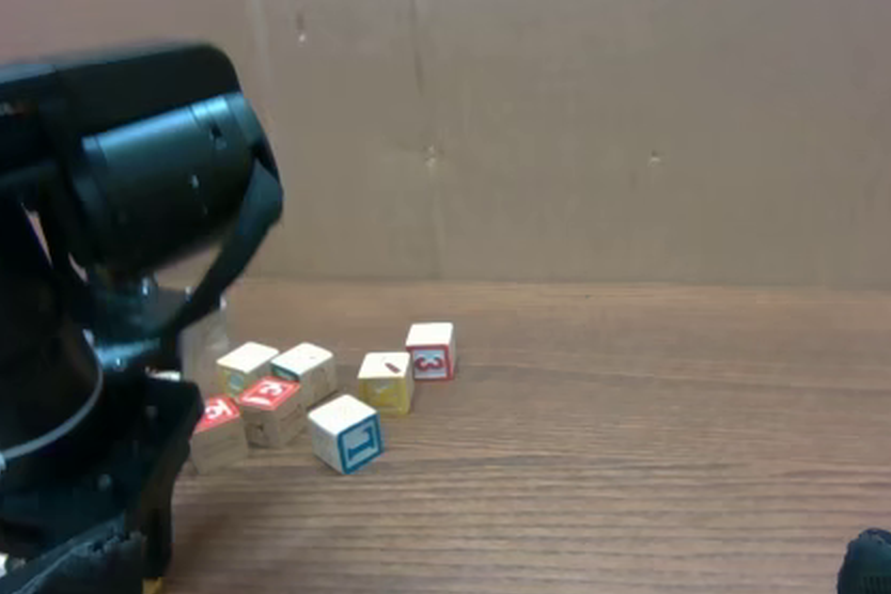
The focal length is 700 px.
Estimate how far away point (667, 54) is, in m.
0.534
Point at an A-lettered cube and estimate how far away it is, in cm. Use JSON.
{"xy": [342, 419], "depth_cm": 39.8}
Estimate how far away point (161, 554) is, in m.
0.301
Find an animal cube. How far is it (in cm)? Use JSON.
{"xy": [272, 400], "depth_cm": 42.5}
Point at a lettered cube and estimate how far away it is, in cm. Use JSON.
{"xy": [221, 449], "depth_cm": 41.0}
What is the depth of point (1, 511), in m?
0.231
